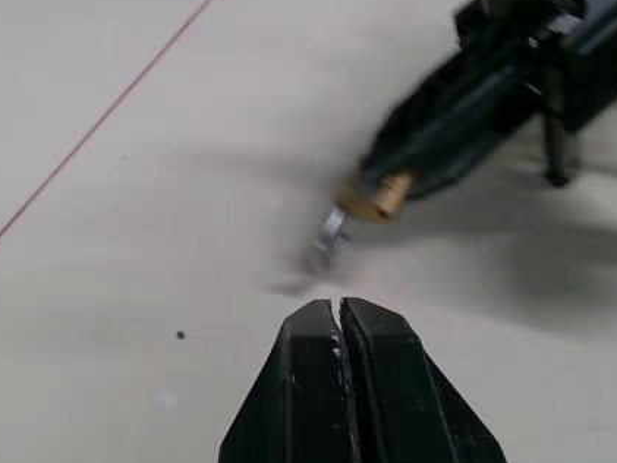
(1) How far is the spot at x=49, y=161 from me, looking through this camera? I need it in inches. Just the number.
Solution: 10.2
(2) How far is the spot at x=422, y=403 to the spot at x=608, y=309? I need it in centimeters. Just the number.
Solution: 16.0
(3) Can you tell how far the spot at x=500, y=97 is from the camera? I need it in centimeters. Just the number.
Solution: 19.6
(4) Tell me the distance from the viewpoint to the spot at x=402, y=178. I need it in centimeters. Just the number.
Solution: 19.5
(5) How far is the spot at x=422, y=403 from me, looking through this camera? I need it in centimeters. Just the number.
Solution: 6.7
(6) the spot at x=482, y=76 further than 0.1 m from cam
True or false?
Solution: True.
